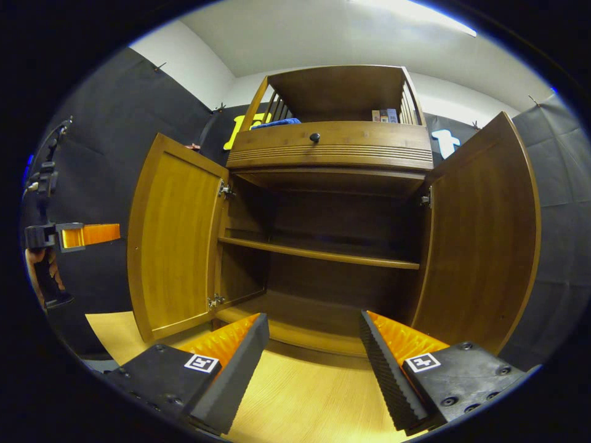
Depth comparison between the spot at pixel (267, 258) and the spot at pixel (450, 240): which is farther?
The spot at pixel (267, 258).
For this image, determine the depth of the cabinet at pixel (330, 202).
About 82.2 cm.
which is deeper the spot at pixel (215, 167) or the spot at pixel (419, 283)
The spot at pixel (215, 167).
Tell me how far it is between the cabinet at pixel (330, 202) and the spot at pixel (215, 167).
About 49.6 cm.
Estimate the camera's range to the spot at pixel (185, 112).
About 95.3 cm.
